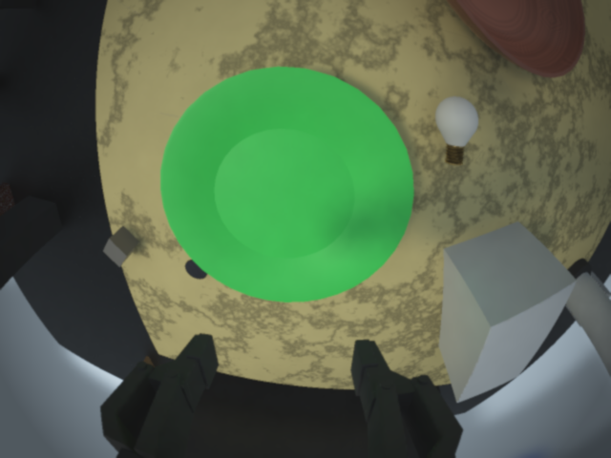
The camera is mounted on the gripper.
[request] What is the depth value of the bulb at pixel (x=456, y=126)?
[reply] 123 mm
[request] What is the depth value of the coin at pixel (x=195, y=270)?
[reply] 224 mm
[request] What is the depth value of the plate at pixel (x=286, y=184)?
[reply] 174 mm
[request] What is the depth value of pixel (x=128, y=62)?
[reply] 125 mm
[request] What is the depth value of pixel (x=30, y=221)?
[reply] 941 mm
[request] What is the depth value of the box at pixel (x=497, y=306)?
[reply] 132 mm
